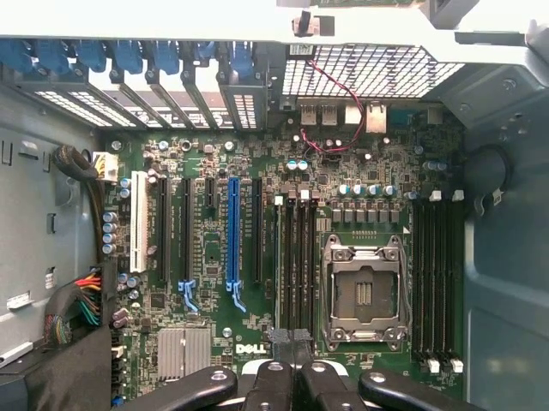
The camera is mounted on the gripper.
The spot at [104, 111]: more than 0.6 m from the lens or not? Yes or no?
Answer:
No.
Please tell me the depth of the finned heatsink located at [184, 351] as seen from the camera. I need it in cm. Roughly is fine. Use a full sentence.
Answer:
The finned heatsink located at [184, 351] lies at roughly 29 cm from the camera.
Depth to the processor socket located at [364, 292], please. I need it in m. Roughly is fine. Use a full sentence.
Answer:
Looking through the camera, the processor socket located at [364, 292] is about 0.30 m away.
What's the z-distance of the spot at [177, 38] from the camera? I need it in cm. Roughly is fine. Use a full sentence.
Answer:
The spot at [177, 38] sits 15 cm from the camera.
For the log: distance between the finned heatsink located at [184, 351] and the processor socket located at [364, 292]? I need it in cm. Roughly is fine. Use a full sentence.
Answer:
The direct distance between the finned heatsink located at [184, 351] and the processor socket located at [364, 292] works out to 17 cm.
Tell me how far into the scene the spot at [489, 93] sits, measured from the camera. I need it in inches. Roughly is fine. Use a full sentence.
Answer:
The spot at [489, 93] sits 8 in from the camera.
